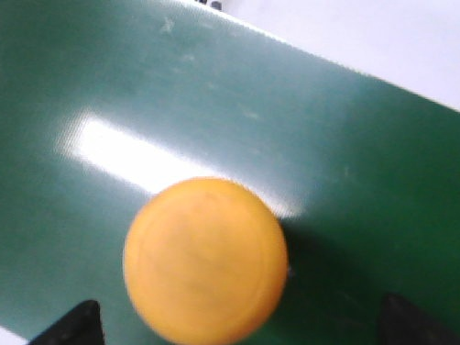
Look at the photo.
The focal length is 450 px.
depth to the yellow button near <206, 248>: 0.11m.
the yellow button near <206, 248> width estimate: 0.04m.
